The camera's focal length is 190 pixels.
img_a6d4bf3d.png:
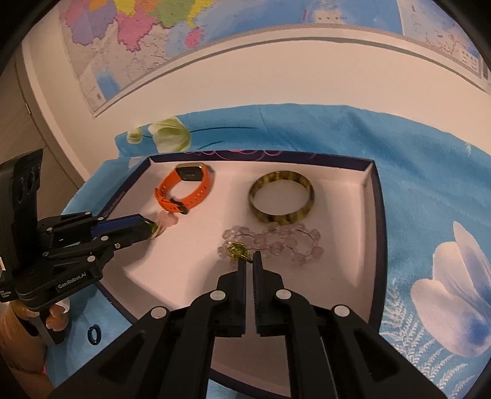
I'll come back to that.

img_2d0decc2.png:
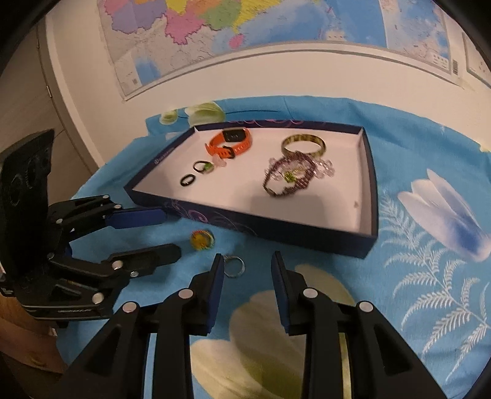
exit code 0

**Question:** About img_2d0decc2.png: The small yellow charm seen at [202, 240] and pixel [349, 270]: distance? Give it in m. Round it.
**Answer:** It comes to 0.13 m.

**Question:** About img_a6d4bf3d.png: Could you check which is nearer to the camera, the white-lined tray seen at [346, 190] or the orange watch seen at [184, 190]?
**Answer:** I'd say the white-lined tray.

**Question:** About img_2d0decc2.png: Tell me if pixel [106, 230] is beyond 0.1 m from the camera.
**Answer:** Yes.

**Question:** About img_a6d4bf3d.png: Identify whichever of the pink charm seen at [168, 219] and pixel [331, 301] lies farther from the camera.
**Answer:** That's the pink charm seen at [168, 219].

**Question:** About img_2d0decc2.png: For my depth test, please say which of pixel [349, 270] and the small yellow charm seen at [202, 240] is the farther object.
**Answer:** The small yellow charm seen at [202, 240] is further away.

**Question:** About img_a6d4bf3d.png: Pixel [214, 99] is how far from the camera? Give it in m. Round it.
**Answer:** I'd say 0.26 m.

